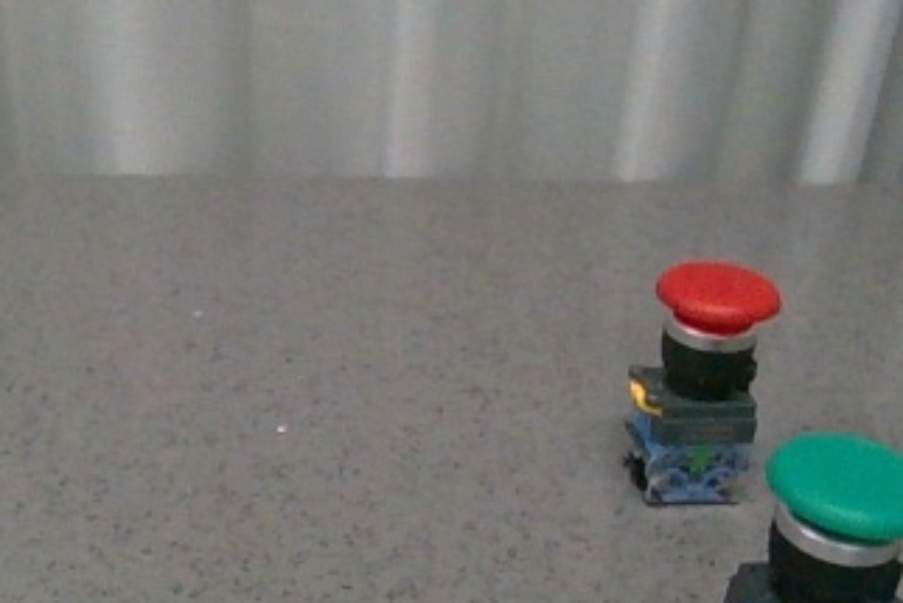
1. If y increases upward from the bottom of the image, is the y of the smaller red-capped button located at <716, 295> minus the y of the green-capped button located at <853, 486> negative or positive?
positive
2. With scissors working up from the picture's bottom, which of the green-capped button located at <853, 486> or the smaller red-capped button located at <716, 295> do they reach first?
the green-capped button
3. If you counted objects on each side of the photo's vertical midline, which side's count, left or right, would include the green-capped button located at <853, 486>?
right
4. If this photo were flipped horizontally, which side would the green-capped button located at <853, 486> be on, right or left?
left
